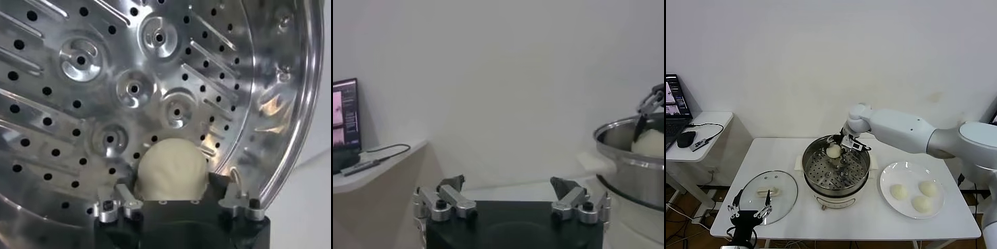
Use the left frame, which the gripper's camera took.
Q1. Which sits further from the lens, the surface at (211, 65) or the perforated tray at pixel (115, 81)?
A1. surface at (211, 65)

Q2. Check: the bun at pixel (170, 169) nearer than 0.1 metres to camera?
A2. no

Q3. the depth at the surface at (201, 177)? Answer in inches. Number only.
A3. 9

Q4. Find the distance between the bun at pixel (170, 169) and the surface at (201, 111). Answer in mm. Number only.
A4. 69

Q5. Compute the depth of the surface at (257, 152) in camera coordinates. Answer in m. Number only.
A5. 0.25

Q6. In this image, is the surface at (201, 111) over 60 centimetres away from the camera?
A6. no

